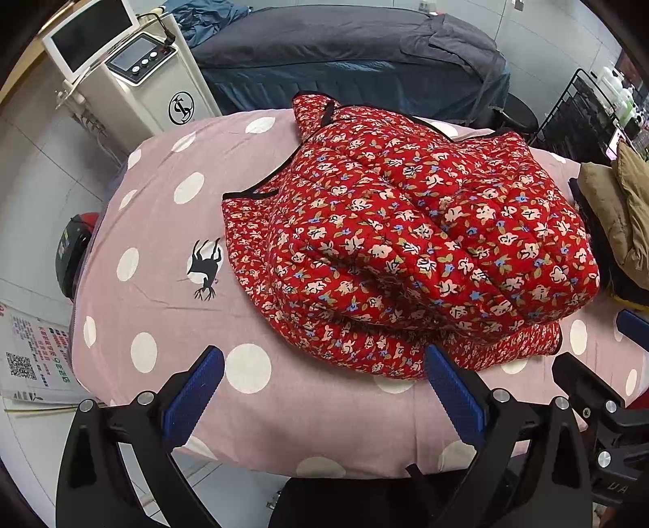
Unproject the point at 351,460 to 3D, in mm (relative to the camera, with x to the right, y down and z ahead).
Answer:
(40, 270, 286)

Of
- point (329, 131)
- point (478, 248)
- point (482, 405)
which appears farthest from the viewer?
point (329, 131)

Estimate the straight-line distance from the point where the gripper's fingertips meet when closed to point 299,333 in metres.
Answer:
0.108

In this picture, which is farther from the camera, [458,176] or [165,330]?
[165,330]

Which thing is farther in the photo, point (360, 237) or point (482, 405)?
point (360, 237)

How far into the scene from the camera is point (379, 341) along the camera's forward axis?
0.240 metres

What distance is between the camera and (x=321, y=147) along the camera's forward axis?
0.736 ft

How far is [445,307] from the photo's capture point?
0.528 ft

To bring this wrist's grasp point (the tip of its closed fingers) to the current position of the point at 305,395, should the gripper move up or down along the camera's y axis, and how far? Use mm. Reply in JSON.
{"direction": "down", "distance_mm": 137}

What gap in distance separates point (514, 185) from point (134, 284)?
1.977 feet

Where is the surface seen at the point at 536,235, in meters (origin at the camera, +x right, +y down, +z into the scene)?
(0.143, -0.025, 0.121)

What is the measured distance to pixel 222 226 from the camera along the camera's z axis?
41.6cm

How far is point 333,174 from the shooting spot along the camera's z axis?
20.1cm

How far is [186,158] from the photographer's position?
489 mm

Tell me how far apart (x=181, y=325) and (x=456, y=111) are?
3.889 feet

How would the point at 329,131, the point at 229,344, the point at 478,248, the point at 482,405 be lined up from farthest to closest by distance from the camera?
the point at 229,344, the point at 329,131, the point at 478,248, the point at 482,405

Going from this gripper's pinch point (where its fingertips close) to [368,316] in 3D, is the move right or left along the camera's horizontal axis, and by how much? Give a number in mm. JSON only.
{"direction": "right", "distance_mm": 37}

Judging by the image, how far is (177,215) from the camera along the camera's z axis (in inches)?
17.27

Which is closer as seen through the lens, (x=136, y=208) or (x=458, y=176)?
(x=458, y=176)

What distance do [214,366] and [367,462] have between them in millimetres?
314

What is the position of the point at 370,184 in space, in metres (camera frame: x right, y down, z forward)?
(0.037, -0.069, 0.186)

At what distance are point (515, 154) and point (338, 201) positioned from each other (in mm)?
194

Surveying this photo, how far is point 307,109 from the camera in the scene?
15.71 inches

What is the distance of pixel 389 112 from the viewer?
0.825ft

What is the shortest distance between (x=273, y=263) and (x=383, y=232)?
100 millimetres

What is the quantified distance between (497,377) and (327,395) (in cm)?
26.7

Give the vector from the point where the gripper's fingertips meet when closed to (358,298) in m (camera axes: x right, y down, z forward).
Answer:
(0.028, -0.015, 0.064)
